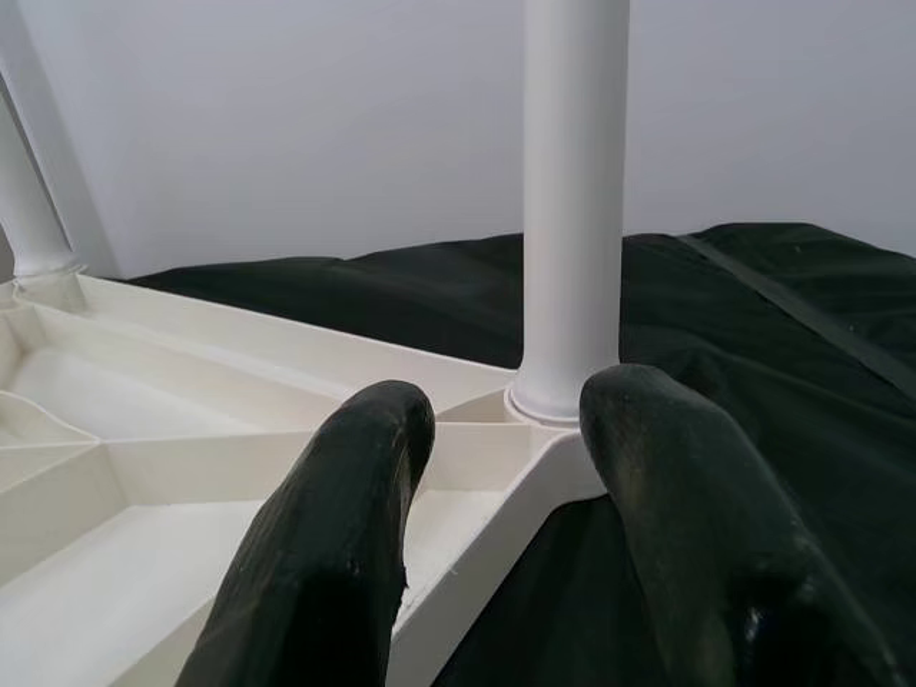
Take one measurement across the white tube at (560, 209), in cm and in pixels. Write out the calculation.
True size ~ 3.1 cm
Edges: (525, 208), (621, 212)
Size in the image = sqrt((621 - 525)**2 + (212 - 208)**2) = 96 px
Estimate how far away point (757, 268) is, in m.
0.47
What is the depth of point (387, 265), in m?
0.51
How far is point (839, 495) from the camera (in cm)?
21.7
